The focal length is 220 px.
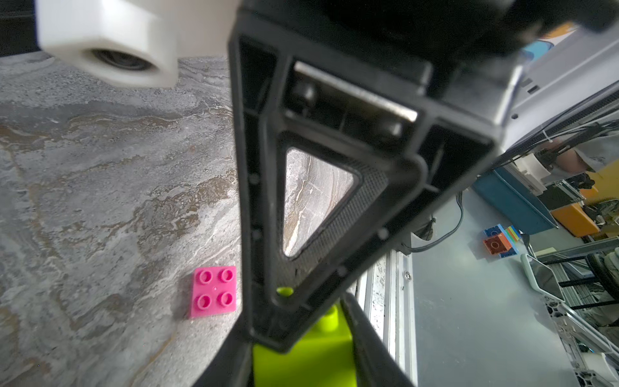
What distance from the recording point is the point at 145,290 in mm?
160

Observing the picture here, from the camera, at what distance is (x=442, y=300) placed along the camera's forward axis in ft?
1.055

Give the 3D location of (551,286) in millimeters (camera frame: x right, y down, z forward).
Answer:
(562, 222, 493)

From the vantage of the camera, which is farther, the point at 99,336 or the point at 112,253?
the point at 112,253

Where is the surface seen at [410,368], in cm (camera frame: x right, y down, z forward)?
(11.8, 19.3, 24.0)

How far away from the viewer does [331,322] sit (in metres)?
0.072

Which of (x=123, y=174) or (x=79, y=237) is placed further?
(x=123, y=174)

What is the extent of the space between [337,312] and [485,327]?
414mm

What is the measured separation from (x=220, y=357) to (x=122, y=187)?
0.603 feet

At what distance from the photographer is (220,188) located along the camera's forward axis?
228 millimetres

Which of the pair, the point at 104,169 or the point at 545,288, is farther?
the point at 545,288

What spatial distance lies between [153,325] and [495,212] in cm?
79.9

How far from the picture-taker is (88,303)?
0.142 metres

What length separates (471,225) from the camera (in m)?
0.491

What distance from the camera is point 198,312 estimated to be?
161mm

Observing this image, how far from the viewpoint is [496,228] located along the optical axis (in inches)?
19.14

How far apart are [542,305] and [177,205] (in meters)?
0.743

